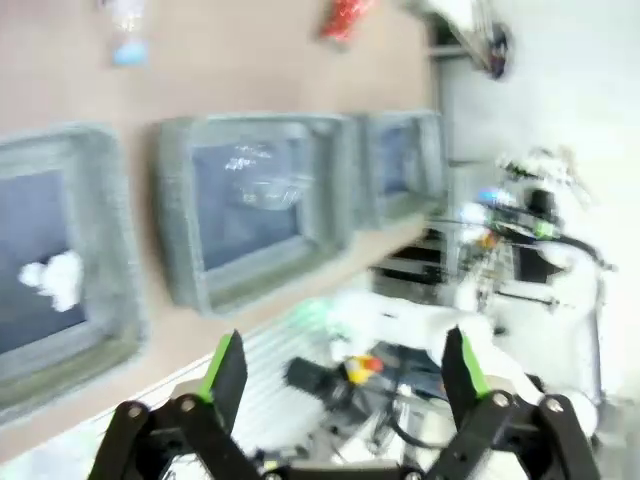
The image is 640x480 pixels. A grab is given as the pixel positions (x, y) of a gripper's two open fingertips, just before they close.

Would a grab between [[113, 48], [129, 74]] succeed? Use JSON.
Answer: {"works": true}

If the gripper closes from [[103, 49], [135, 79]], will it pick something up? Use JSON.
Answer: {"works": true}

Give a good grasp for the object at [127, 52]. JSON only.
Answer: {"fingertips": [[110, 45], [135, 75]]}

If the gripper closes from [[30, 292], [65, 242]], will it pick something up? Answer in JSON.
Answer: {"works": true}

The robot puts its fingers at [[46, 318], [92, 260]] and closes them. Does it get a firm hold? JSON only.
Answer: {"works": false, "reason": "blocked"}

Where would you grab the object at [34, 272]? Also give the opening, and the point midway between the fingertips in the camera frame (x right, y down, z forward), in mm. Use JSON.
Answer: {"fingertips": [[45, 309], [60, 243]], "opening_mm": 67, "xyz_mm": [-264, 31, 284]}

